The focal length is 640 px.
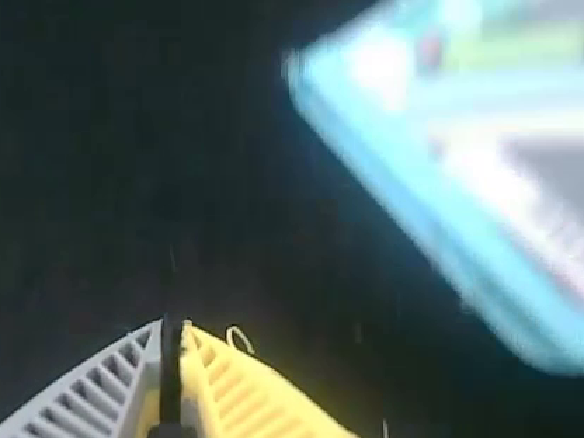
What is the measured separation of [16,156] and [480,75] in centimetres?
16.2

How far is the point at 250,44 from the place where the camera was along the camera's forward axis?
9.07 inches

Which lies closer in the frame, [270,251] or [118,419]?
[118,419]

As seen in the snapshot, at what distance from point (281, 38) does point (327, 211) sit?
67 mm

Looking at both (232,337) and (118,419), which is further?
(232,337)

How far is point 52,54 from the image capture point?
232mm

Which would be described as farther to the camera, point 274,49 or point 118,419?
point 274,49

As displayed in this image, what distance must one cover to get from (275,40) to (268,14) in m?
0.011

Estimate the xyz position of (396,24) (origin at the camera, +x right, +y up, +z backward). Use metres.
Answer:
(0.036, 0.067, -0.228)

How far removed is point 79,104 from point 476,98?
137 mm

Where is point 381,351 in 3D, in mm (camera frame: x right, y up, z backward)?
(27, -41, -198)

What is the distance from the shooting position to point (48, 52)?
0.763 feet

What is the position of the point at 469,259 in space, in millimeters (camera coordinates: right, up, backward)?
(53, -12, -197)

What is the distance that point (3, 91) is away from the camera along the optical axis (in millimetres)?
227

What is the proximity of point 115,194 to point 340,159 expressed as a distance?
0.078m

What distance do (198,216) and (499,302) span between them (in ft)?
0.318

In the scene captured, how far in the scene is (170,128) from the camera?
0.221m

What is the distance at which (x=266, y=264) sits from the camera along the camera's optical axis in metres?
0.206

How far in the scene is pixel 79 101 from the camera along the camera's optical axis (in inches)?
8.89

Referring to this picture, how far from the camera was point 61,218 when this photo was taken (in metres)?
0.212

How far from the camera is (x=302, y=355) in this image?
0.197m
